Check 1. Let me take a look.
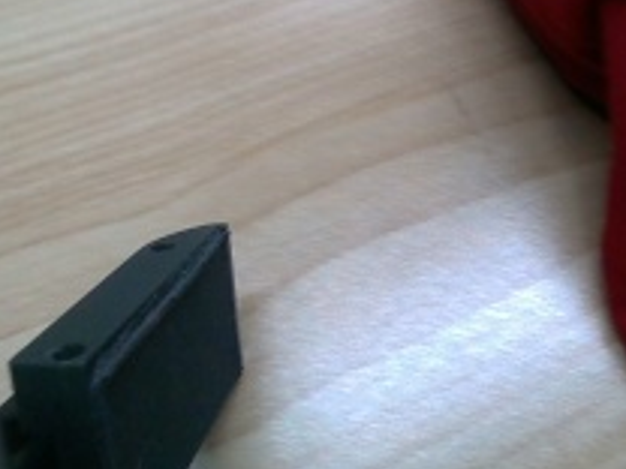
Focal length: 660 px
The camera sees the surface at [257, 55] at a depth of 13cm.
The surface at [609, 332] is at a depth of 9cm.
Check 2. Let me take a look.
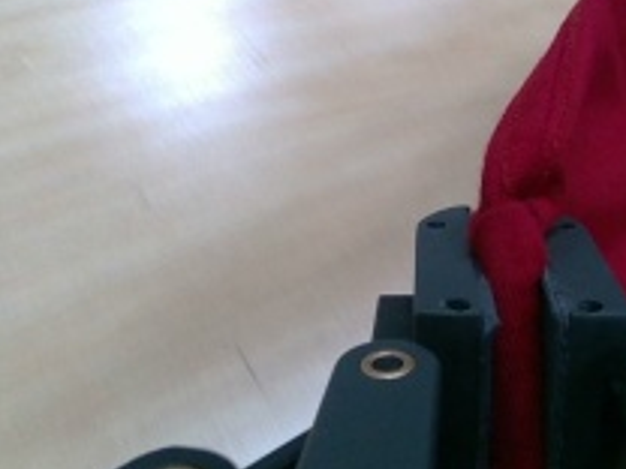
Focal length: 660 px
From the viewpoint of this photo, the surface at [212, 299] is 20cm away.
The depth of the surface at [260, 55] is 28cm.
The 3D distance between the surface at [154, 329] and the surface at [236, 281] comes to 3cm.
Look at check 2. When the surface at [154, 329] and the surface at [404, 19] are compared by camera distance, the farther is the surface at [404, 19].
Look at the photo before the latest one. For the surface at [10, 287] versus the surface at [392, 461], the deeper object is the surface at [10, 287].
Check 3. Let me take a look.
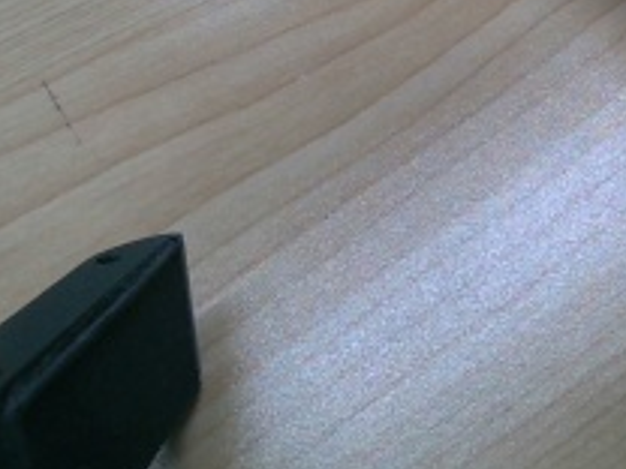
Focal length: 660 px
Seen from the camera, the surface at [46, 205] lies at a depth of 12cm.
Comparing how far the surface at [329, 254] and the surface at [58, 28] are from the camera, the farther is the surface at [58, 28].
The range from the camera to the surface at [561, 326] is 10cm.
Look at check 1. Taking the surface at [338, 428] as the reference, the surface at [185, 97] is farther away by 3cm.
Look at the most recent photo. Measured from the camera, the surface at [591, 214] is 11cm away.
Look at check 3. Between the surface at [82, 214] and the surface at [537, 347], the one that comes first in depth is the surface at [537, 347].
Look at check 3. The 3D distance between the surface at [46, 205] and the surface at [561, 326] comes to 9cm.
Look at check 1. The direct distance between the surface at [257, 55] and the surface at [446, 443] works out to 8cm.
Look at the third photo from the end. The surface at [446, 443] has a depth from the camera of 9cm.
